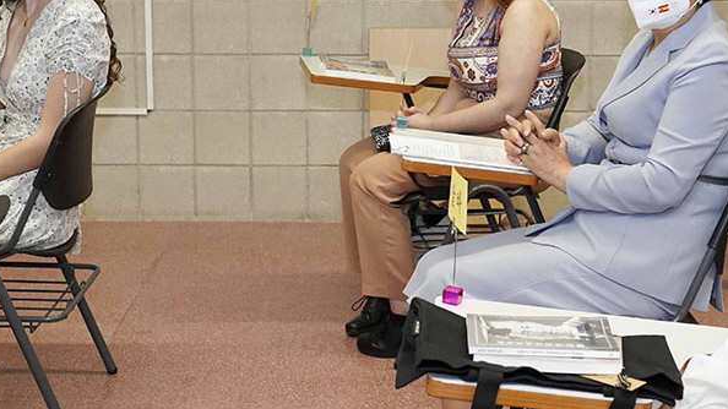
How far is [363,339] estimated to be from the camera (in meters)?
3.64

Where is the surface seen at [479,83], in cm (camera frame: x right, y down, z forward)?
(34, -36, 382)

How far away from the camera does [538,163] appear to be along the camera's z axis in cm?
280

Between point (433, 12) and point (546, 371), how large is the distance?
3.31m

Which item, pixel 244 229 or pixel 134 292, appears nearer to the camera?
pixel 134 292

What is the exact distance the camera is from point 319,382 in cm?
342

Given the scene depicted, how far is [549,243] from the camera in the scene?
267 cm

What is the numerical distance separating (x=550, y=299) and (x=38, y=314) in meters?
1.66

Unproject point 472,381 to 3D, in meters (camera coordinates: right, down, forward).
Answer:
(0.15, 0.24, 1.77)

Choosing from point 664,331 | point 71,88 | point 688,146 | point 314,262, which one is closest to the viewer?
point 664,331

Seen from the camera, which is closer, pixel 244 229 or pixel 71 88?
pixel 71 88

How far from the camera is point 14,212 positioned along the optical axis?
3208mm

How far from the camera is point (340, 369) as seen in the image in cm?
352

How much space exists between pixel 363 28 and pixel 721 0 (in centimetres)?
137

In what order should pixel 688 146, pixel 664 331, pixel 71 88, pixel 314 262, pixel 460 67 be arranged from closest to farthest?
pixel 664 331 < pixel 688 146 < pixel 71 88 < pixel 460 67 < pixel 314 262

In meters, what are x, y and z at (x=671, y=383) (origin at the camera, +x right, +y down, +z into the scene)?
(0.41, 0.24, 1.69)

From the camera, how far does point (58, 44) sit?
3.24 meters

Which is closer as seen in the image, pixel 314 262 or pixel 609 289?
pixel 609 289

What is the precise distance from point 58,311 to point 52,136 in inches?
25.5

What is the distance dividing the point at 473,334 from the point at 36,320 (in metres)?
1.56

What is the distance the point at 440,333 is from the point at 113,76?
6.05 ft

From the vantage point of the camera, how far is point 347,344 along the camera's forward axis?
3.71m

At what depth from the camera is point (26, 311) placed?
3.30m
